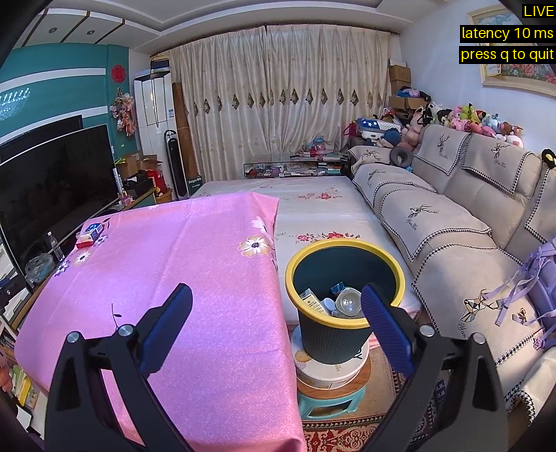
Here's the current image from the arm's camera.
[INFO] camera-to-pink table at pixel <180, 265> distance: 37 centimeters
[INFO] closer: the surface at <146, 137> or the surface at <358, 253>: The surface at <358, 253>
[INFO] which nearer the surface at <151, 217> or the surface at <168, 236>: The surface at <168, 236>
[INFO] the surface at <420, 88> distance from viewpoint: 173 centimeters
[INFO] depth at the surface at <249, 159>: 296 centimeters
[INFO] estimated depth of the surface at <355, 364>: 44 centimeters
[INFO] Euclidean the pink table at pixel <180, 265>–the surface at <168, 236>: 13 centimeters
